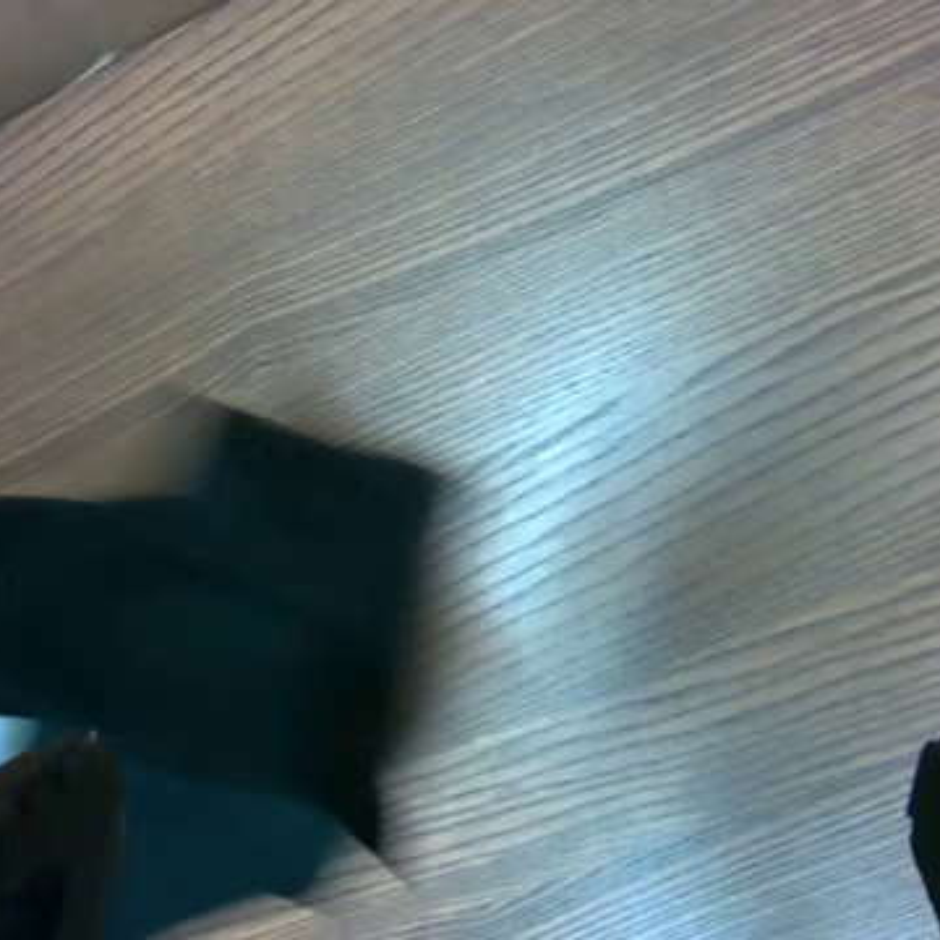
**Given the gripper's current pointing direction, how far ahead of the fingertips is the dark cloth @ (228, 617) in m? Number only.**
0.266

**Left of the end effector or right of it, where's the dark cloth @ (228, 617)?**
left

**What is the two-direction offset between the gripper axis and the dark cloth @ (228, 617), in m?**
0.139 left, 0.163 down

